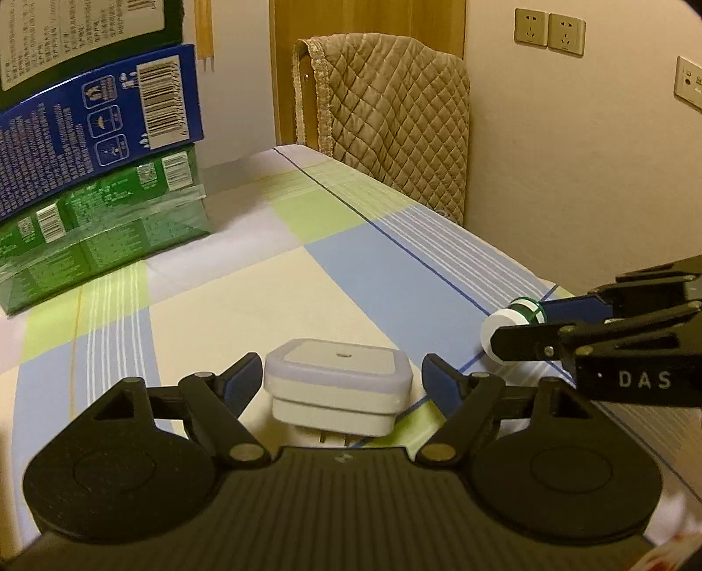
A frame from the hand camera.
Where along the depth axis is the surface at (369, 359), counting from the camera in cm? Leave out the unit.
14.4

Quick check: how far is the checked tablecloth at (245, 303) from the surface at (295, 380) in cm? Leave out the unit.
12.2

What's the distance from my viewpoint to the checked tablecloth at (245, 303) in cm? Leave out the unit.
23.6

